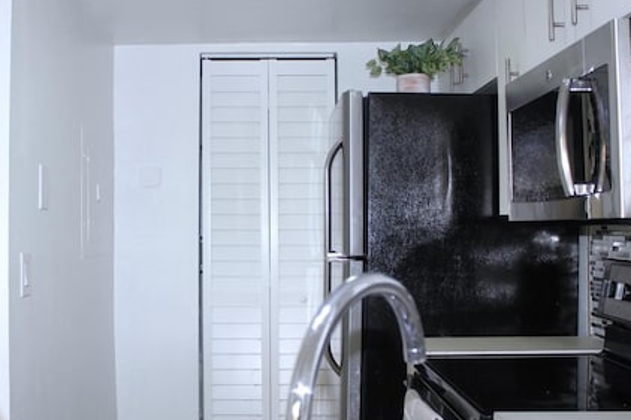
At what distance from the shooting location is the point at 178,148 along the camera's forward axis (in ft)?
11.0

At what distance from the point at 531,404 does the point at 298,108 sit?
2.09m

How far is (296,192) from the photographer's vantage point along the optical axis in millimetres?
3359

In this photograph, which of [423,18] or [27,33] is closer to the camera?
[27,33]

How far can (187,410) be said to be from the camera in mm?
3307

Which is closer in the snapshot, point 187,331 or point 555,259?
point 555,259

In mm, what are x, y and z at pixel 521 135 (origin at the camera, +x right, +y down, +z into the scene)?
(576, -211, 2078)

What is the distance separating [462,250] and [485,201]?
0.60 ft

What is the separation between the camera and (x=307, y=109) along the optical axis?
3.38 m

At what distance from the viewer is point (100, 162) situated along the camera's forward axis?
3031 millimetres

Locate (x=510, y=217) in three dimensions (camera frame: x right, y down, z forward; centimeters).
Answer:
(56, 2, 211)

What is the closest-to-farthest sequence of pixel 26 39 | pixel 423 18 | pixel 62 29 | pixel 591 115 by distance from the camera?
pixel 591 115 < pixel 26 39 < pixel 62 29 < pixel 423 18

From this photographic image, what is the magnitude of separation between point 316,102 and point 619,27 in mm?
1989

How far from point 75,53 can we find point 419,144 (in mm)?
1283

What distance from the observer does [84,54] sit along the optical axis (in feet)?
8.96

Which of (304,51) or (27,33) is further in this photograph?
(304,51)

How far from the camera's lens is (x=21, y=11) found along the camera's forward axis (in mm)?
1948

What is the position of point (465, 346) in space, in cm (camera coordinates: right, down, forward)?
(45, 41, 224)

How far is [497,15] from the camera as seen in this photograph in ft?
8.13

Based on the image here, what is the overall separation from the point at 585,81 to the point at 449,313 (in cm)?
106

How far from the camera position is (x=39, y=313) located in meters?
2.09

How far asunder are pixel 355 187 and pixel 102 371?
55.3 inches

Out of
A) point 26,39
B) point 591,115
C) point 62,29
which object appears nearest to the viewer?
point 591,115
